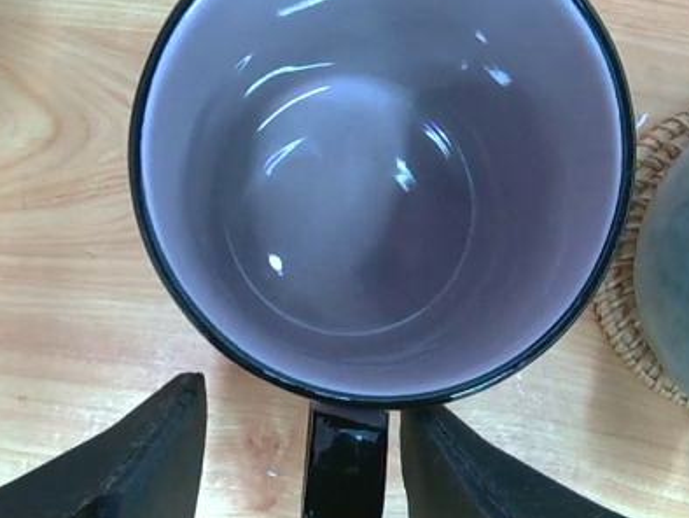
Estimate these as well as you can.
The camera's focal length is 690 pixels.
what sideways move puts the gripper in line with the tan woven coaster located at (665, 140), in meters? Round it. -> 0.11 meters to the right
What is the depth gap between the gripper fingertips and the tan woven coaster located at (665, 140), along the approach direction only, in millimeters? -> 96 millimeters
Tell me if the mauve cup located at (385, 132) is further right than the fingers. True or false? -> True
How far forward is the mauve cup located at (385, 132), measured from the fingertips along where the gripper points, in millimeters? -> 69 millimeters
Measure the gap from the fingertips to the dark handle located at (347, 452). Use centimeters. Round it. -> 2 centimeters
